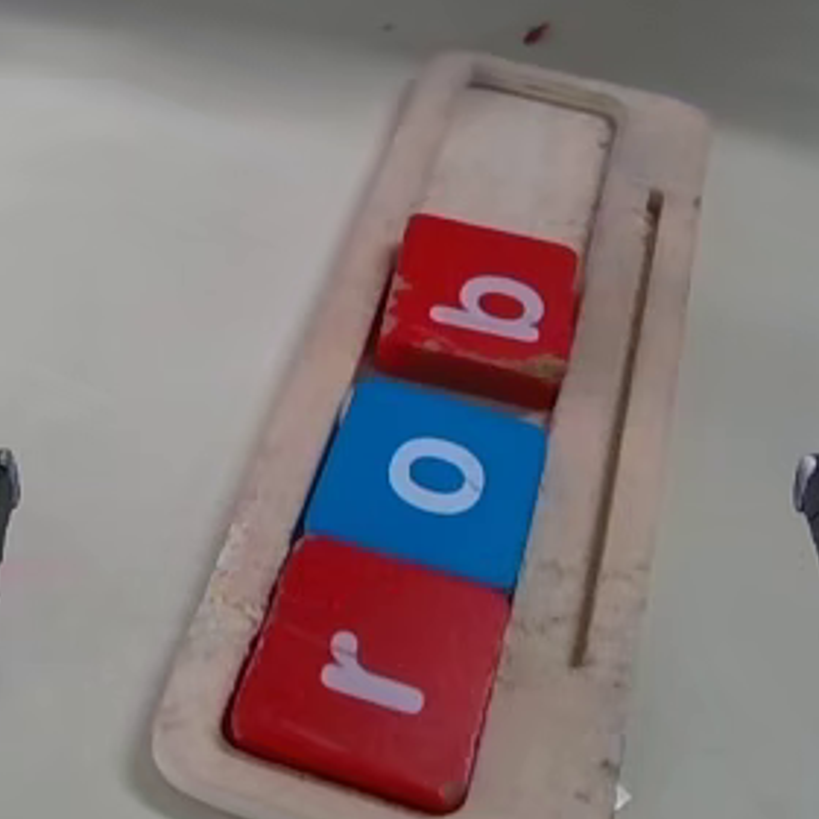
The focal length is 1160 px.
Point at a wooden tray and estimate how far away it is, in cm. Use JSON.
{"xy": [510, 144], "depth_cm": 22.1}
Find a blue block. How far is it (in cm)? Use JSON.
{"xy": [431, 472], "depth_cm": 16.1}
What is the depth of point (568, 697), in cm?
14.7
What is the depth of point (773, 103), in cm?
23.4
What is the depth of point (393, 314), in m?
0.180
